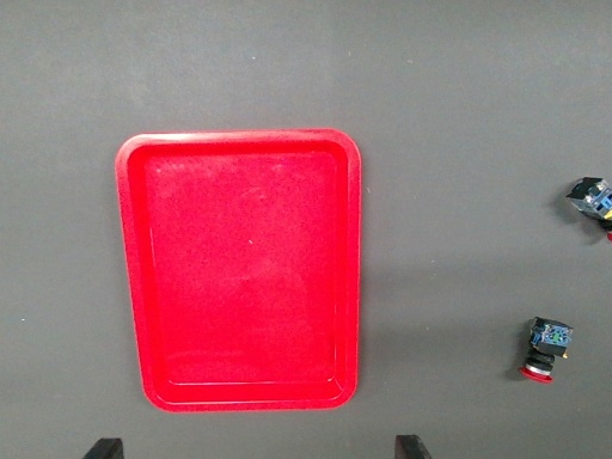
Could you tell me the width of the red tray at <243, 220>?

26.8 cm, roughly.

